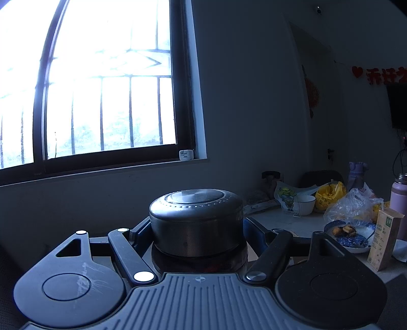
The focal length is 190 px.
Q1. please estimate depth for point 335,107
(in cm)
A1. About 171.6 centimeters.

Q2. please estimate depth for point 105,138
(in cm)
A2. About 77.1 centimeters.

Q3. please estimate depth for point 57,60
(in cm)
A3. About 60.0 centimeters.

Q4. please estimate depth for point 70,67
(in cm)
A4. About 64.3 centimeters.

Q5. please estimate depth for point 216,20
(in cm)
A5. About 80.0 centimeters.

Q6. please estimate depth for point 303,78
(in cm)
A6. About 116.1 centimeters.

